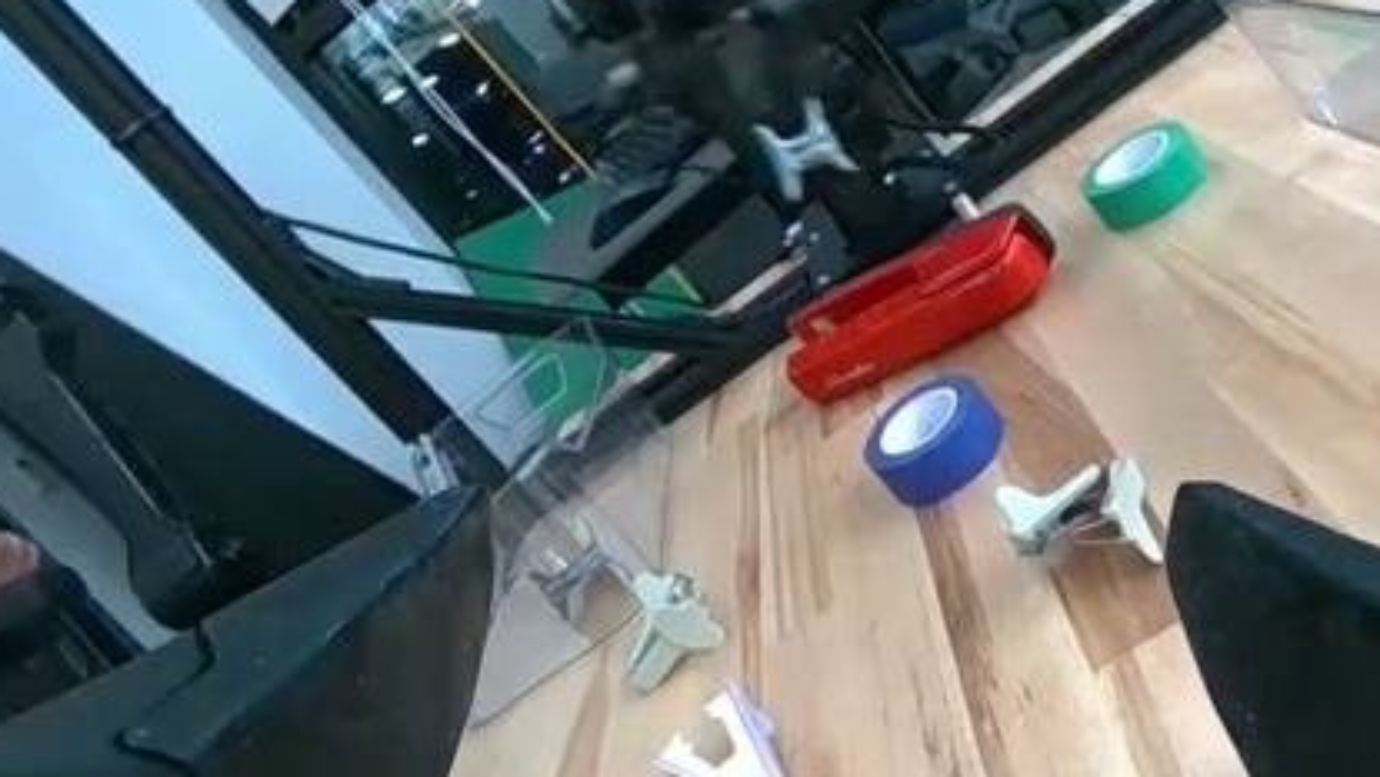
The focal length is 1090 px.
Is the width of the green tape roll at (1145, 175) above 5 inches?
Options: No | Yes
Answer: No
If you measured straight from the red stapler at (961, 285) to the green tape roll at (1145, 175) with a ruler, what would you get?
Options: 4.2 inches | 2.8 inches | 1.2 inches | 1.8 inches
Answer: 4.2 inches
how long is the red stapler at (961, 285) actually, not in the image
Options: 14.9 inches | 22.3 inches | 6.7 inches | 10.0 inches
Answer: 6.7 inches
